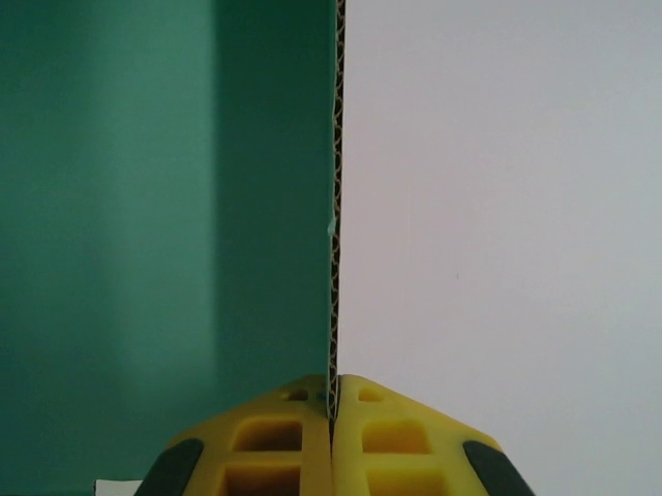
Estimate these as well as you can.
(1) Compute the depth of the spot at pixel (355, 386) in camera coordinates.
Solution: 84 millimetres.
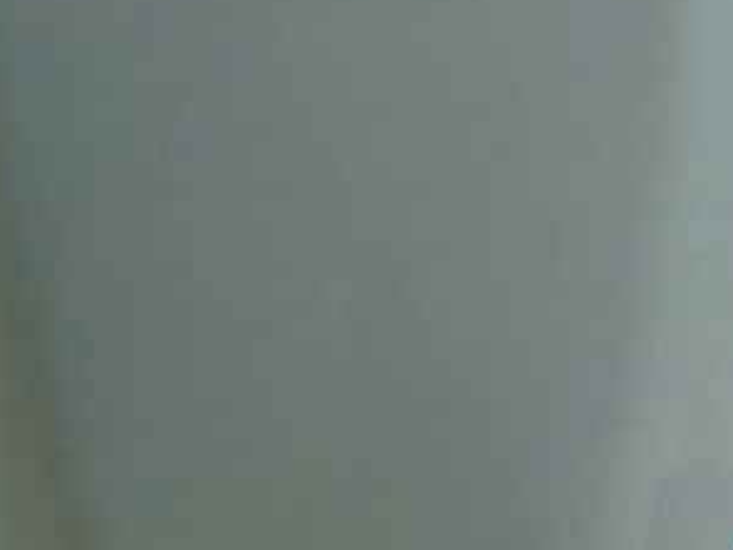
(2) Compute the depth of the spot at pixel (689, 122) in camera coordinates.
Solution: 174 millimetres.
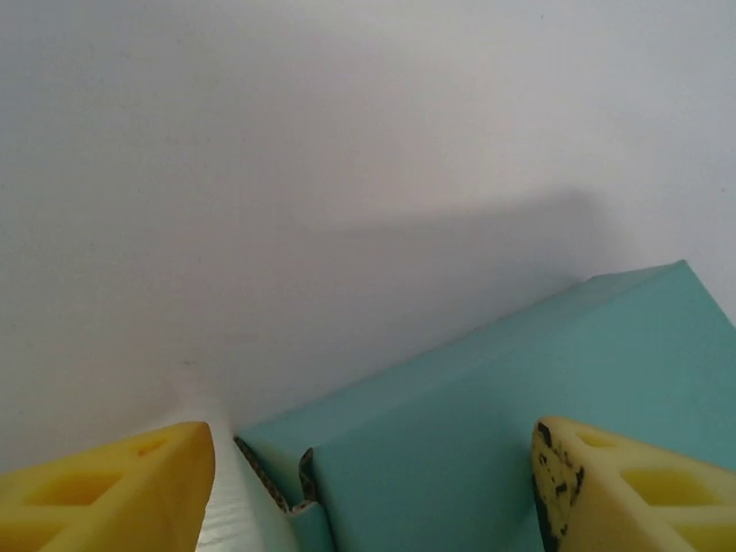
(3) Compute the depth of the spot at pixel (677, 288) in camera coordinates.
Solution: 128 millimetres.
